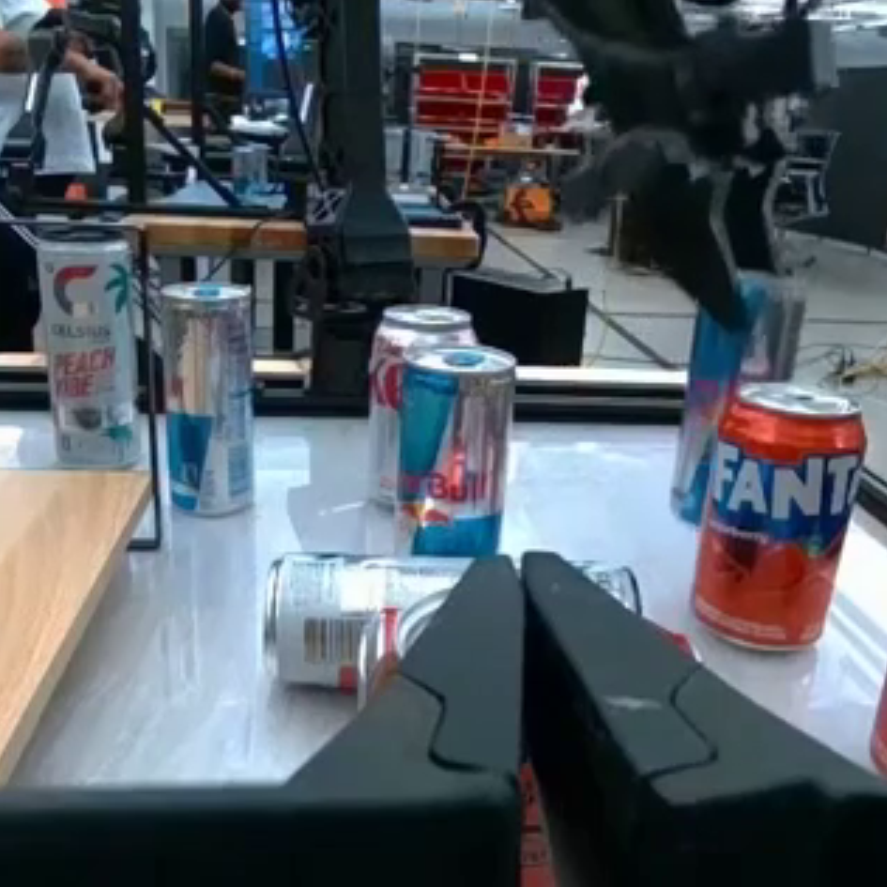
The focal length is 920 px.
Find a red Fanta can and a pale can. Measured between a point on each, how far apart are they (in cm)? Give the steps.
Red Fanta can: at (792, 426), depth ≈ 41.1 cm
Pale can: at (83, 280), depth ≈ 44.3 cm
Difference across the image ≈ 33.8 cm
Depth difference = 44.3 - 41.1 = 3.2 cm
Distance = √(difference across the image² + depth difference²) = √(33.8² + 3.2²) = 34.0 cm
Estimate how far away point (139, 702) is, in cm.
37.3
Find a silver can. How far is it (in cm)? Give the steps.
Location: (209, 378)
Edges: (206, 285), (206, 513)
Size in the image = 513 - 285 = 228 px
True size ≈ 14.1 cm
Depth = focal length · true size / size in the image = 920 · 14.1 / 228 = 56.9 cm
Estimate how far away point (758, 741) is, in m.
0.064
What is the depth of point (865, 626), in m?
0.470
